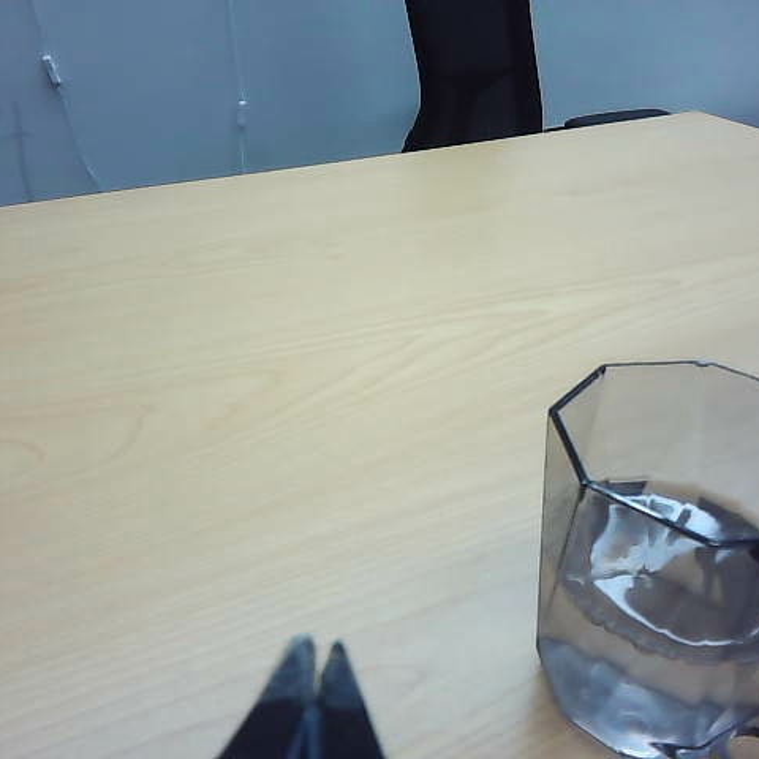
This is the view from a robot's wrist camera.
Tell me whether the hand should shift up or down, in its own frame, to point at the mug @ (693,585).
down
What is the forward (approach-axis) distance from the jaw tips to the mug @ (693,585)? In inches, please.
2.5
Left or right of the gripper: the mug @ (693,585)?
right
